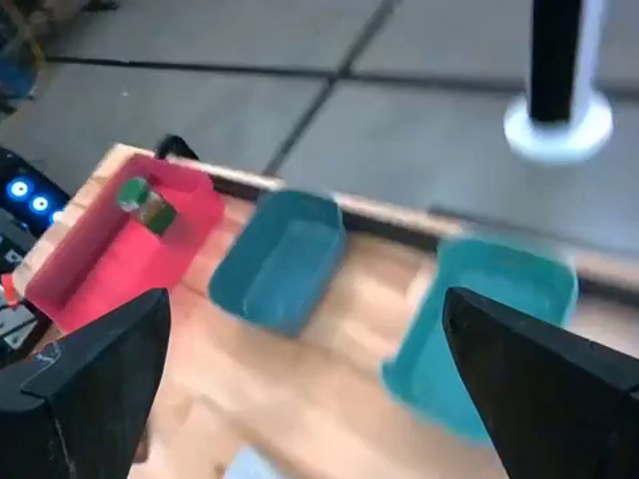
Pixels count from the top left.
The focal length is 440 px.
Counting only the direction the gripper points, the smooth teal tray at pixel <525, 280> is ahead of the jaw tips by 23.2 cm.
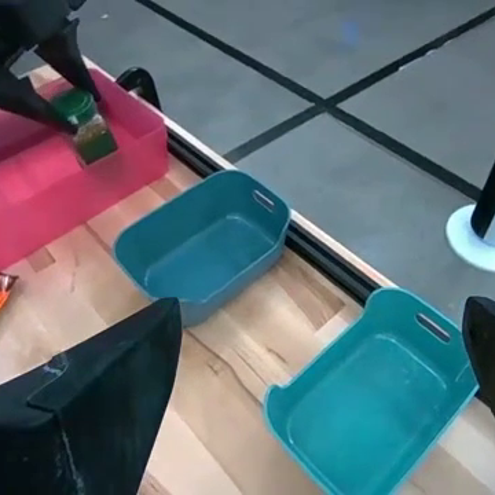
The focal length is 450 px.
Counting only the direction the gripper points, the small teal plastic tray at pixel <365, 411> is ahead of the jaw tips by 19.5 cm.
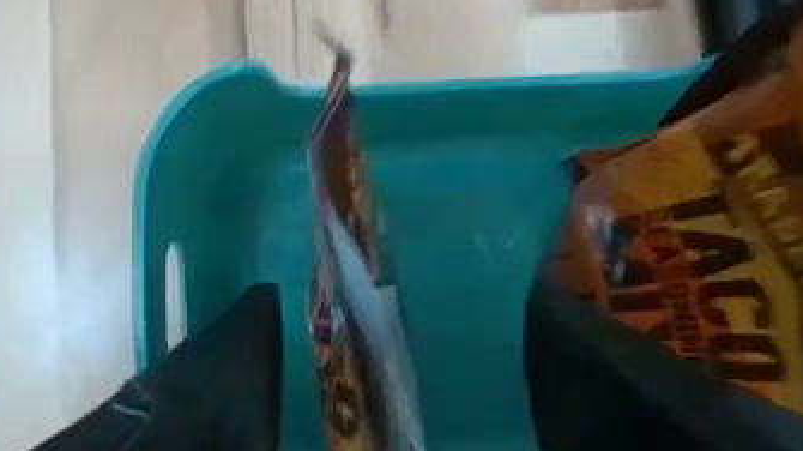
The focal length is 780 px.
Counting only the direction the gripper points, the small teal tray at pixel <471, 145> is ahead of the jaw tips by 10.7 cm.
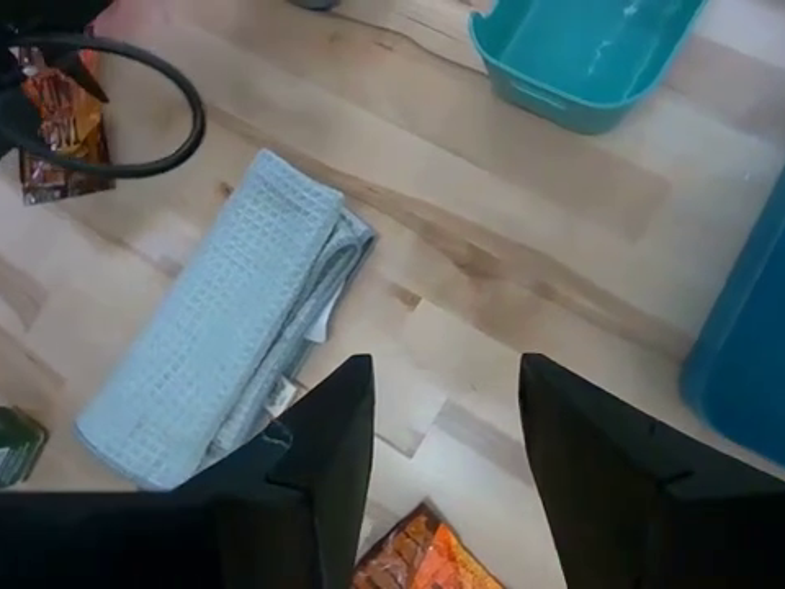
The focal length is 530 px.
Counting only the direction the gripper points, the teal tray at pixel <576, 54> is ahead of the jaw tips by 26.2 cm.
